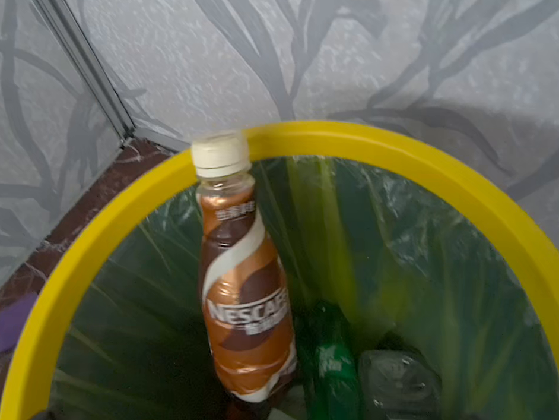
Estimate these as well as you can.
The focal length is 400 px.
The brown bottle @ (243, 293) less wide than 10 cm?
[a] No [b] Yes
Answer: b
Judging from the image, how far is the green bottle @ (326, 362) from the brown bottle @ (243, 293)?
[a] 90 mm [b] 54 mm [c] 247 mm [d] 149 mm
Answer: d
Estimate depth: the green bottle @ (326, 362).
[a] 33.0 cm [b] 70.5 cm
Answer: a
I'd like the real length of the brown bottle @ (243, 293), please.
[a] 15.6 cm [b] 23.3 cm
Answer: a
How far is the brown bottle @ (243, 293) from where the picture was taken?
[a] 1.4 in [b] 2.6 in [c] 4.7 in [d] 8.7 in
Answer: d
